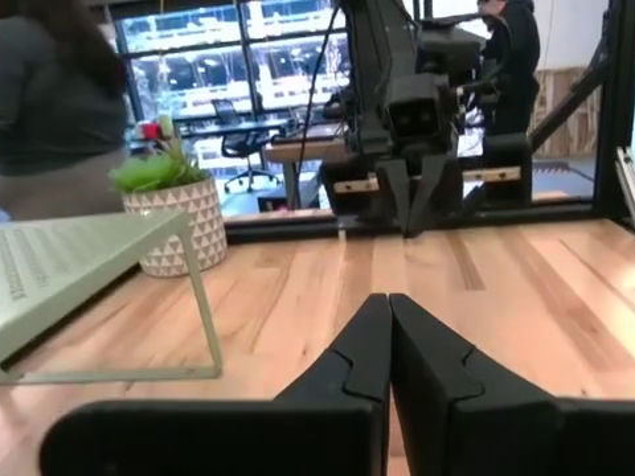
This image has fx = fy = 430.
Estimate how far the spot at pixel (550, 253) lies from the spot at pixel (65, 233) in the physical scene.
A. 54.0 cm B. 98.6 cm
A. 54.0 cm
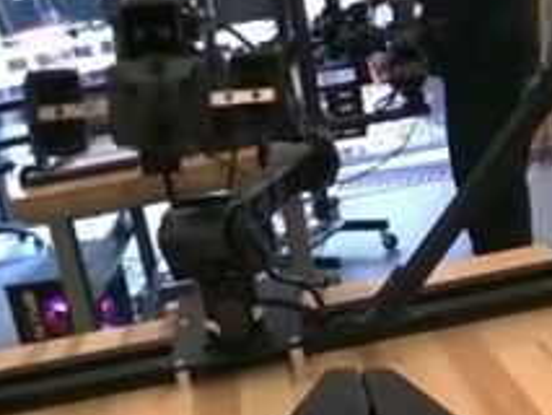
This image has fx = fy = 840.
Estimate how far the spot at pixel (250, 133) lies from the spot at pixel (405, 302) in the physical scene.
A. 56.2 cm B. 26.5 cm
B. 26.5 cm
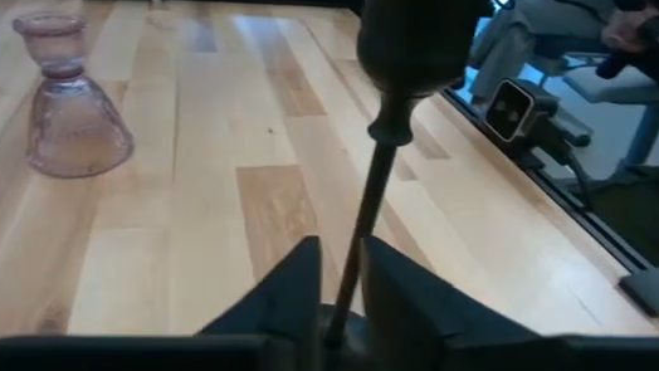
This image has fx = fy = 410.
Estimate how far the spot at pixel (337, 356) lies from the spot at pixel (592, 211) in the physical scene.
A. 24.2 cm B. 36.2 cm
A. 24.2 cm
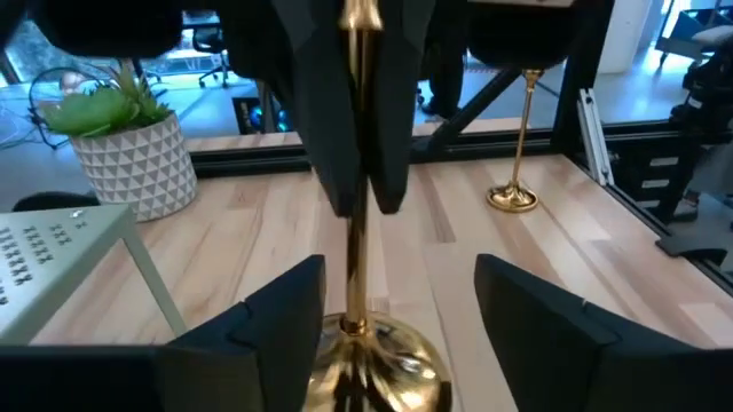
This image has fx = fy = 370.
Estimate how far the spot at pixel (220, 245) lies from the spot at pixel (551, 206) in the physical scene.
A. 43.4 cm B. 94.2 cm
A. 43.4 cm
